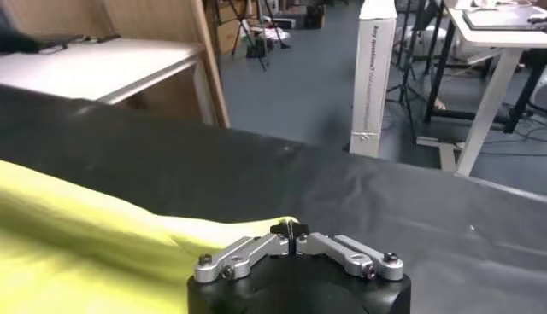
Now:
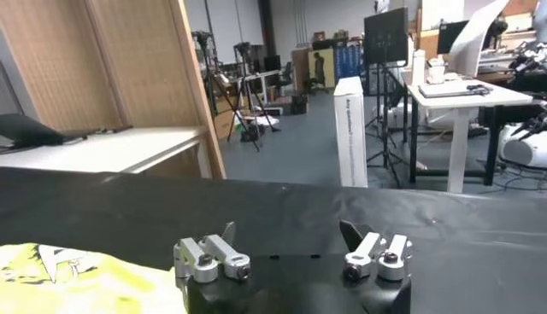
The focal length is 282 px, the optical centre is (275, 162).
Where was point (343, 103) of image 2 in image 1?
[369, 30]
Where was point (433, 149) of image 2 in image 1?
[457, 85]
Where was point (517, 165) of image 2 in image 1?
[545, 113]
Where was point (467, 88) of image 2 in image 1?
[529, 21]
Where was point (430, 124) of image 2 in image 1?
[458, 54]
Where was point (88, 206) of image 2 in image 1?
[58, 146]
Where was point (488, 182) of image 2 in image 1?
[509, 129]
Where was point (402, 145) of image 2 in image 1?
[422, 77]
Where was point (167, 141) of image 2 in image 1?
[157, 61]
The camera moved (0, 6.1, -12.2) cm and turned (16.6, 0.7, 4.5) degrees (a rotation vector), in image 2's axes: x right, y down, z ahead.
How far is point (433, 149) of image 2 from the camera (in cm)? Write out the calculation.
In image 1: (457, 85)
Lens distortion: small
Without the rotation = (457, 85) rotated by (-16.6, -0.7, -4.5) degrees = (442, 156)
Shift in x = 442 - 433 = 9 px, too small to triangulate
Depth ≈ 273.6 cm
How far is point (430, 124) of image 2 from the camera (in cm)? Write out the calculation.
In image 1: (458, 54)
Lens distortion: small
Without the rotation = (458, 54) rotated by (-16.6, -0.7, -4.5) degrees = (435, 128)
Shift in x = 435 - 430 = 5 px, too small to triangulate
Depth ≈ 323.8 cm
